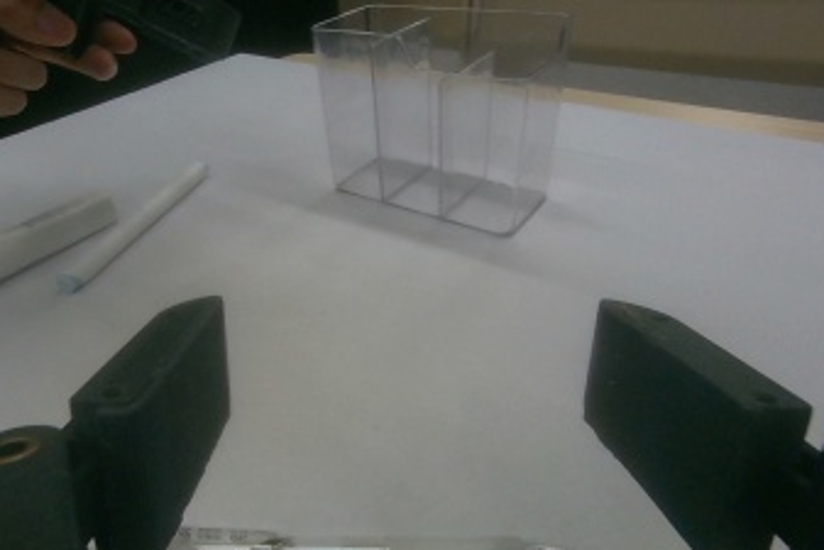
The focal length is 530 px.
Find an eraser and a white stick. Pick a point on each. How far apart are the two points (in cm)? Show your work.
Eraser: at (47, 233), depth ≈ 31.7 cm
White stick: at (72, 279), depth ≈ 29.1 cm
Offset in the image plane ≈ 4.1 cm
Depth offset = 31.7 - 29.1 = 2.6 cm
Total distance = √(offset in the image plane² + depth offset²) = √(4.1² + 2.6²) = 4.9 cm
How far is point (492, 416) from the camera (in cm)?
20.3
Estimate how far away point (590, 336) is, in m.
0.23
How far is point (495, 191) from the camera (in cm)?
28.2
